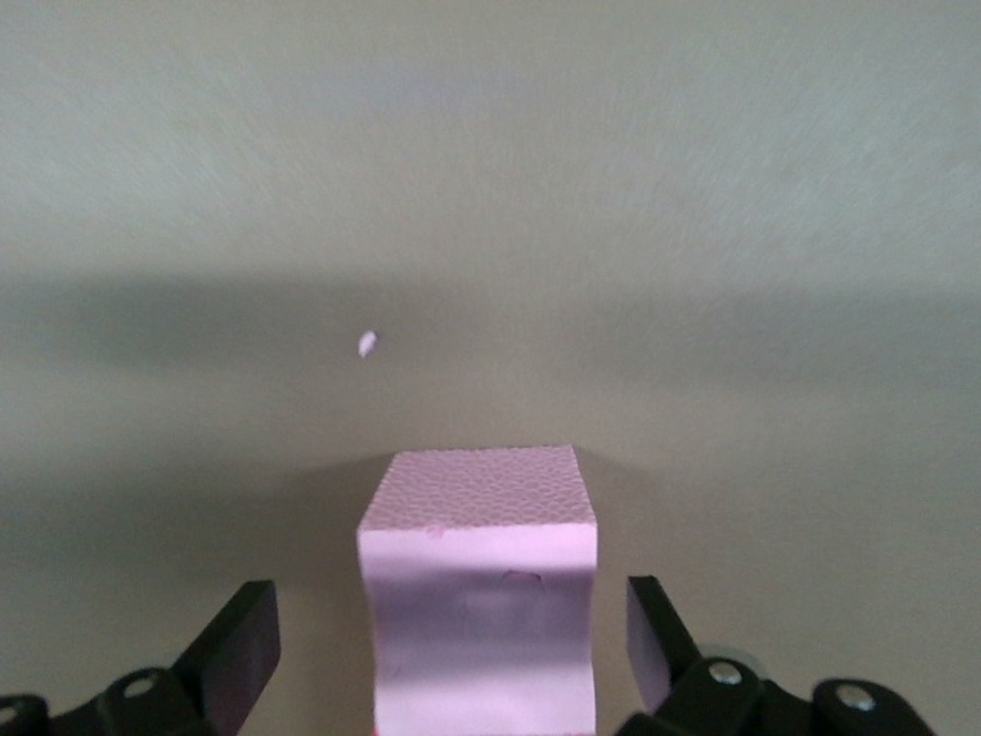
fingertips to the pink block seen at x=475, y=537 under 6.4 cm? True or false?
True
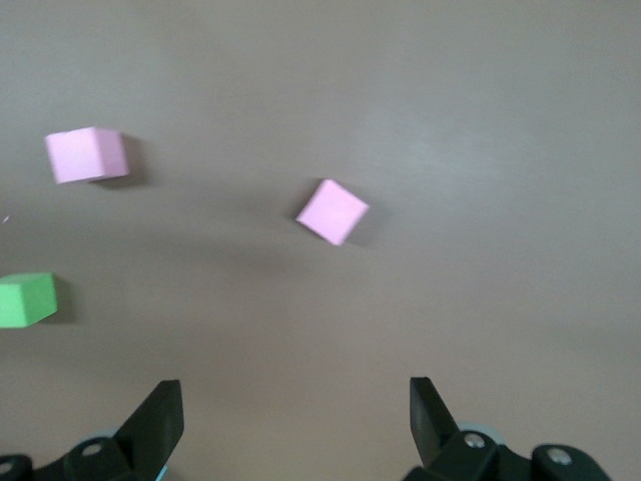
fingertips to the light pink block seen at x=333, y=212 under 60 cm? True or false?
True
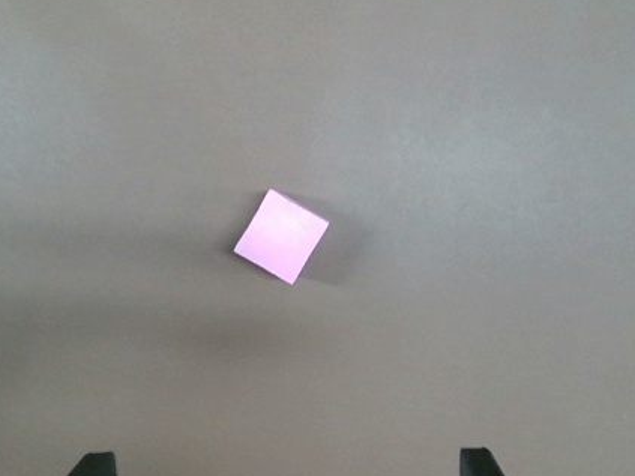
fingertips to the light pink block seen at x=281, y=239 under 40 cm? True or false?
True
